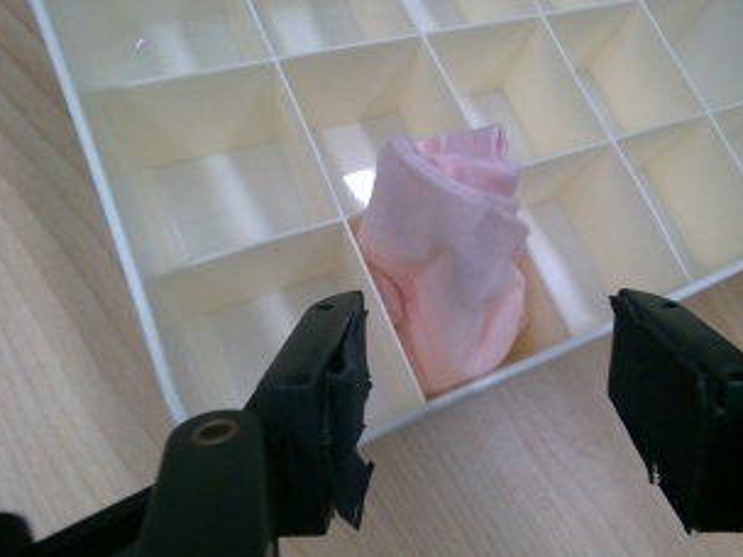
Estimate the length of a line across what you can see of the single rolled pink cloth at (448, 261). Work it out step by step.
True span ≈ 5.0 cm
Edges: (371, 272), (524, 252)
Span in pixels = sqrt((524 - 371)^2 + (272 - 252)^2) = 154 px
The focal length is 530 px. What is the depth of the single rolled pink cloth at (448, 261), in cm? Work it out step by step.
Depth = focal length * true span / span in pixels = 530 * 5.0 / 154 = 17.2 cm
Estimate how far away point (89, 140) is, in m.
0.127
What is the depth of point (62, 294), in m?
0.187
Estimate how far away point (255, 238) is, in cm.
20.9
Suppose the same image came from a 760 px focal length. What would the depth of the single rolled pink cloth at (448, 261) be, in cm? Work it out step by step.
Depth = focal length * true span / span in pixels = 760 * 5.0 / 154 = 24.7 cm
